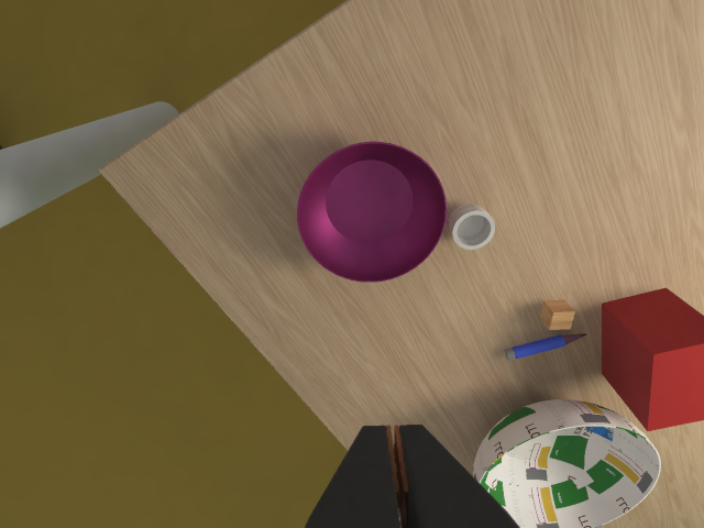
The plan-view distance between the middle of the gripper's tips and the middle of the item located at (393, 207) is 4 centimetres.
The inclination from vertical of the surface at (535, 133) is 90 deg.
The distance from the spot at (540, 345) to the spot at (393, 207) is 27 centimetres.
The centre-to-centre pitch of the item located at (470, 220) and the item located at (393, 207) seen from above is 11 centimetres.
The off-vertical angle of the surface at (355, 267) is 28 deg.
